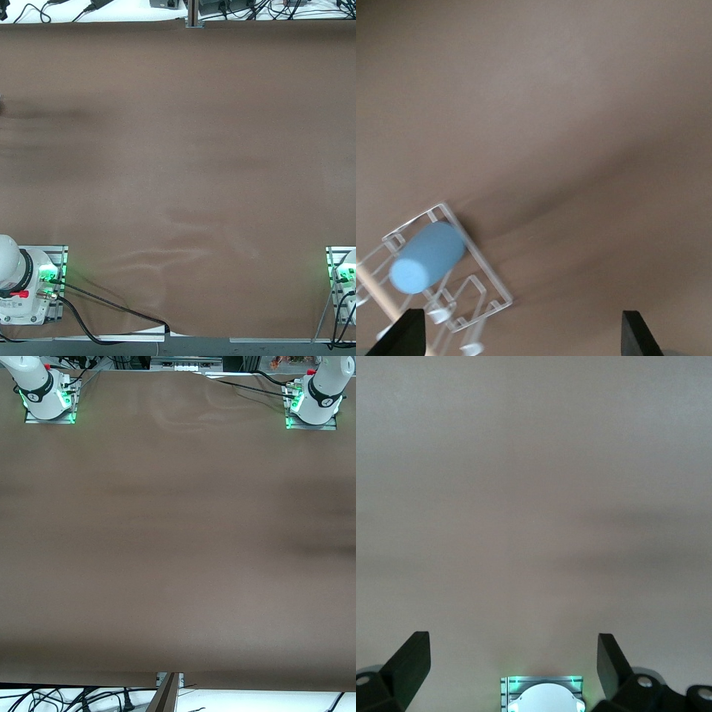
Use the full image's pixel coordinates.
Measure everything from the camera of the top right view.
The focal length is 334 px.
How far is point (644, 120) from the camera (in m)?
0.509
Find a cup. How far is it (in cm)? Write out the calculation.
Pixel: (427, 258)
Edge pixels: (409, 241), (444, 276)
Apparent span = √((444 − 409)² + (276 − 241)²) = 49 px
True span ≈ 7.0 cm
Distance = focal length × true span / apparent span = 334 × 7.0 / 49 = 47.7 cm
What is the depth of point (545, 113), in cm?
51.6
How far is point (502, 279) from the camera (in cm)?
60.3
